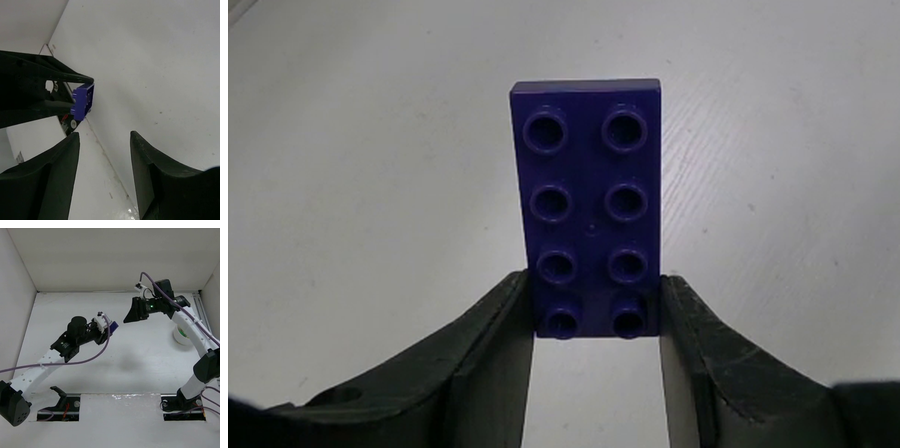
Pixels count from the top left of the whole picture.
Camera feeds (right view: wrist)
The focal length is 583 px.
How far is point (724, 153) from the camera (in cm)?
40.1
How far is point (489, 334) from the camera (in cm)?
10.1
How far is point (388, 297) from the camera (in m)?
0.39
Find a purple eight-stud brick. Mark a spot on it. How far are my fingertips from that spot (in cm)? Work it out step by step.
Where the fingertips would meet: pixel (595, 286), depth ≈ 14.9 cm
Purple eight-stud brick: pixel (589, 201), depth ≈ 12.7 cm
Ahead = object depth - fingertip depth = 12.7 - 14.9 = -2.2 cm
Right of the fingertips ≈ 0.0 cm
Down from the fingertips ≈ -2.1 cm
Straight-line distance = √(ahead² + right² + down²) = √((-2.2)² + 0.0² + (-2.1)²) = 3.0 cm
